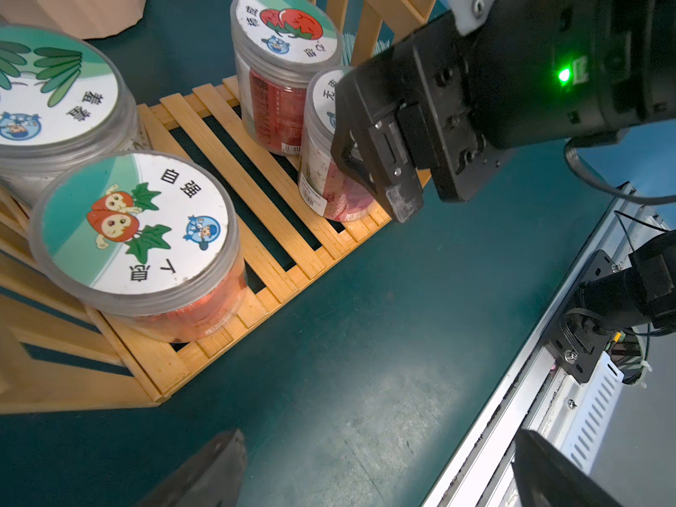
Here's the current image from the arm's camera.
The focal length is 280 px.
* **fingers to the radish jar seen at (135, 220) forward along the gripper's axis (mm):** 71
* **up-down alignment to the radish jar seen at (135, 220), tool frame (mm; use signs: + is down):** -49
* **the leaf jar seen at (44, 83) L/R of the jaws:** left
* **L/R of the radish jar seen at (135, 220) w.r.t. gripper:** left
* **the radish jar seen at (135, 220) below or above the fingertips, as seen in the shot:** above
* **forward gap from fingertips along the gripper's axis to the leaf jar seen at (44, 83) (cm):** 11
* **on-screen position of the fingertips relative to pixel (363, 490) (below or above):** above
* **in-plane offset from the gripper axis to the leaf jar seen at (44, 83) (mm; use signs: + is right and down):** [-169, -105]
